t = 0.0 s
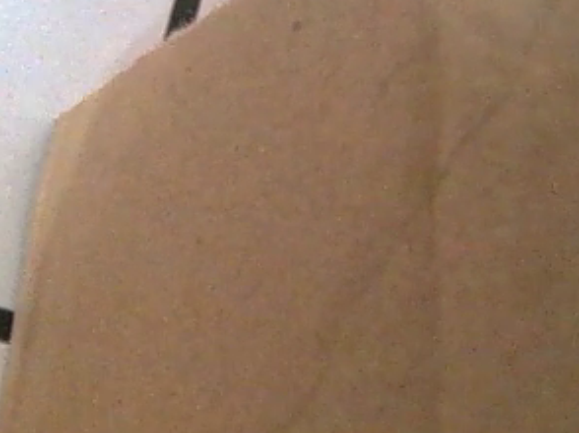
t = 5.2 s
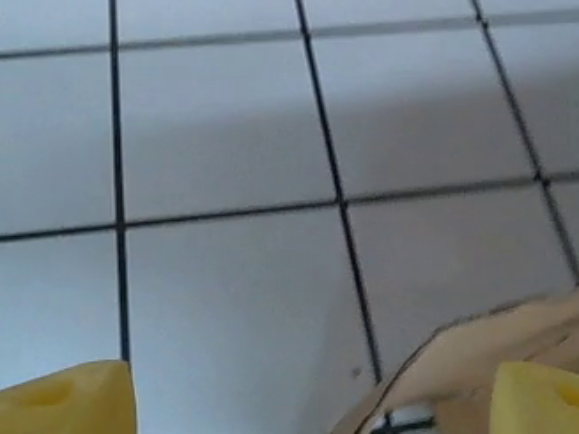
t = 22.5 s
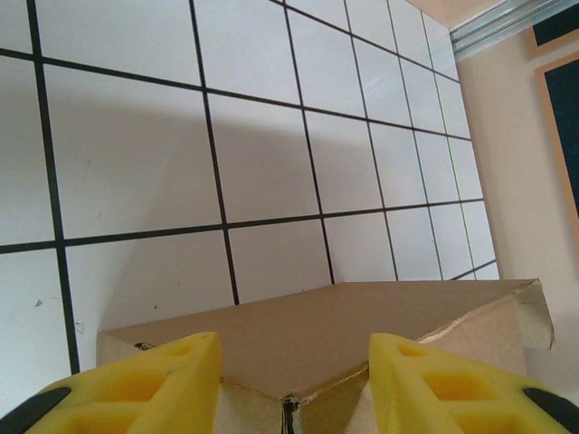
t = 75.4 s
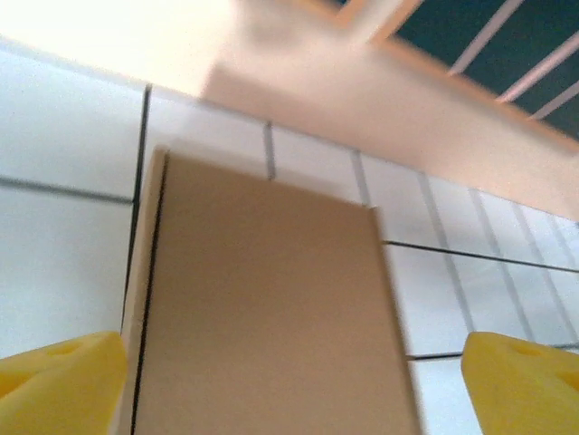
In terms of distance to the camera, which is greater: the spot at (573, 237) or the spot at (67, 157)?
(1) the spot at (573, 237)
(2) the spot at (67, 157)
1
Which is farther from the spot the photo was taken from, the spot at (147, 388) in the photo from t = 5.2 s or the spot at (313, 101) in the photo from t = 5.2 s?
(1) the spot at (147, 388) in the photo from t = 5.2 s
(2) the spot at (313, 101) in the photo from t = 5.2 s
2
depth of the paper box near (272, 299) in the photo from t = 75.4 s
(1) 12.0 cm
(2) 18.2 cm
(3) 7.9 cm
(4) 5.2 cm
2
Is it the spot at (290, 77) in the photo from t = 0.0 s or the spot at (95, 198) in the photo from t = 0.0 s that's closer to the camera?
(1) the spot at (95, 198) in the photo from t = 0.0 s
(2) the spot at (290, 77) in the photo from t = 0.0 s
2
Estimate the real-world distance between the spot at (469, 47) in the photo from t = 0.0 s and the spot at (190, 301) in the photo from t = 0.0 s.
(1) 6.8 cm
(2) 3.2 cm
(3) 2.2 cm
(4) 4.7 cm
2
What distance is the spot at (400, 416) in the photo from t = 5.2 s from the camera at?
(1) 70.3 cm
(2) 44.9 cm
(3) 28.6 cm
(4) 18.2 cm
3
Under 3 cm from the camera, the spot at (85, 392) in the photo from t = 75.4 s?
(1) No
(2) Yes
1
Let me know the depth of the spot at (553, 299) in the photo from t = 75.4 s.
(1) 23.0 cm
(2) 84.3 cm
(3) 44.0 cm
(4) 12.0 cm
3
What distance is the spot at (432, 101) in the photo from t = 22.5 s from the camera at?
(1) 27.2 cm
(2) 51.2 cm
2
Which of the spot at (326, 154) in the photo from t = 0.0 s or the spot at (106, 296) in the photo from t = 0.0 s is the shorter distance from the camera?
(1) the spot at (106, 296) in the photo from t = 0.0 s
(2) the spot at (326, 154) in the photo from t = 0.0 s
2
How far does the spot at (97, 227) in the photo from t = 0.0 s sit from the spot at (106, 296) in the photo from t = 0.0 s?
0.9 cm.
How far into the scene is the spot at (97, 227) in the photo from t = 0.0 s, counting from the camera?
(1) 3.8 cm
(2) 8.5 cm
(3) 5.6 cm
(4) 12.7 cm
2
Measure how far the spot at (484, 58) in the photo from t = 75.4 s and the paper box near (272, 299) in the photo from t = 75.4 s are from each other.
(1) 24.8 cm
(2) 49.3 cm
1
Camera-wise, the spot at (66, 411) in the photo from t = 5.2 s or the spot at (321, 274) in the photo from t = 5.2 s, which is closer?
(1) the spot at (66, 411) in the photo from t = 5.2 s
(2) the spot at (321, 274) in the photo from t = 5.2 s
1
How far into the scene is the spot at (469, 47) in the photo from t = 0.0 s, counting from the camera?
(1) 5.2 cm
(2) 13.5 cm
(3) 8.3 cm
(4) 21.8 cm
1
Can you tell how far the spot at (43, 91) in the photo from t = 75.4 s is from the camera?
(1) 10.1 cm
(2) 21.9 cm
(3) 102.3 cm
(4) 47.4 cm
2
